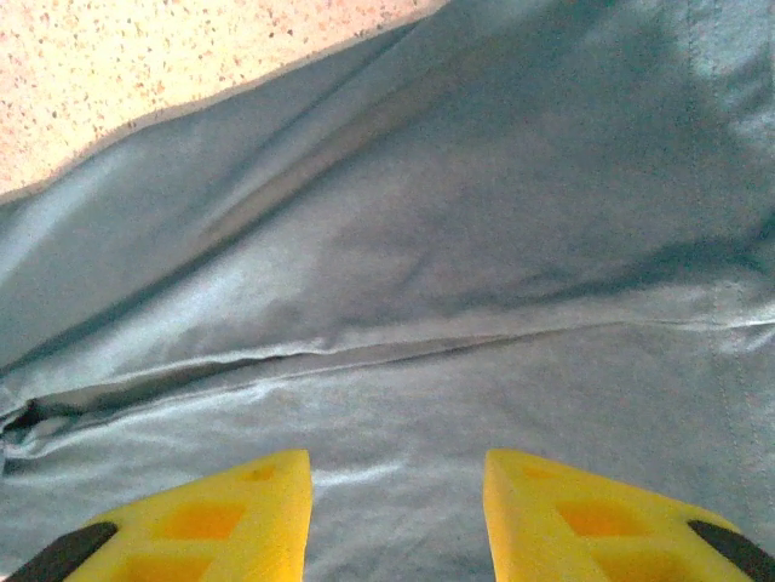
Wrist image vertical direction from the gripper's centerline for the grey cloth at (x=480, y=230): Up
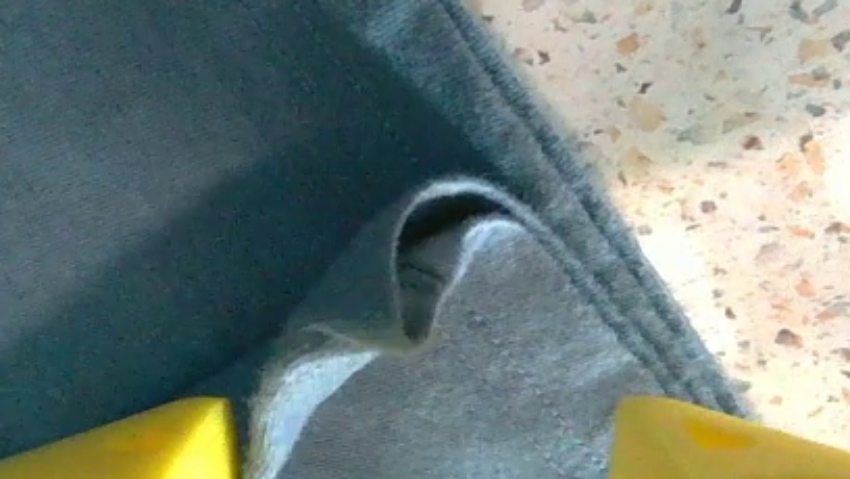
Wrist image vertical direction from the gripper's centerline for the grey cloth at (x=128, y=117): Up
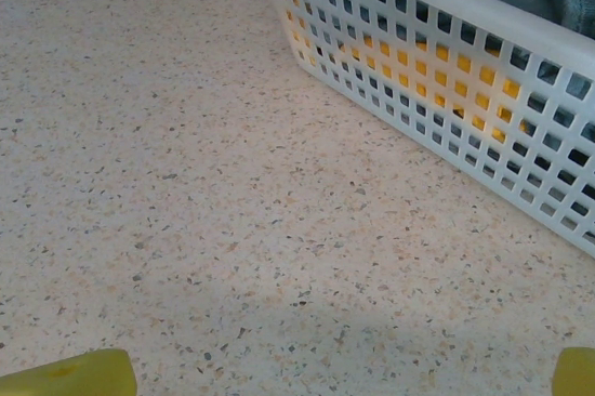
Wrist image vertical direction from the gripper's centerline for the basket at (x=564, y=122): Up
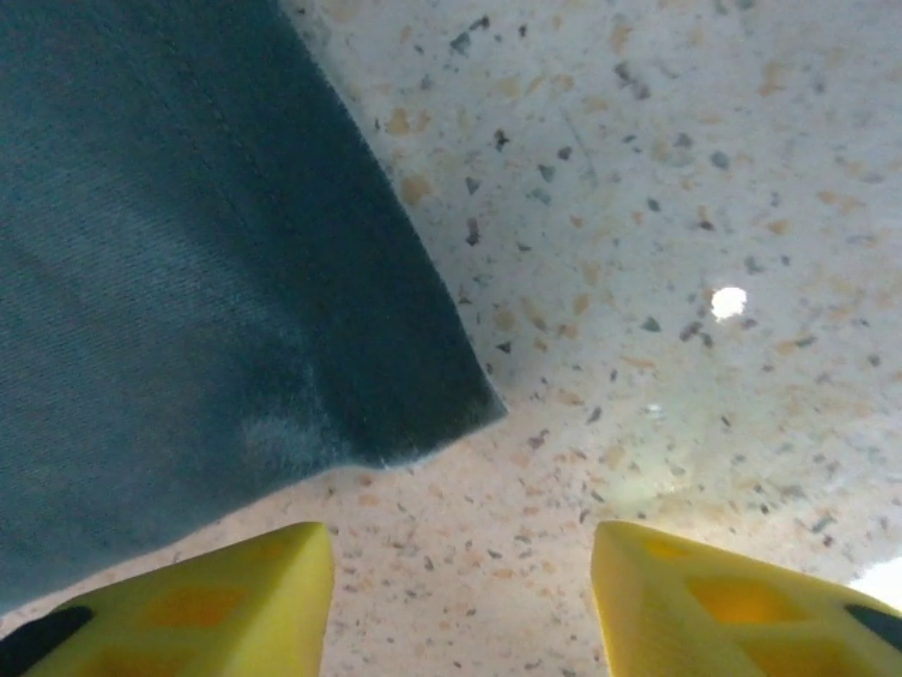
Wrist image vertical direction from the gripper's centerline for the grey fabric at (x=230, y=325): Up
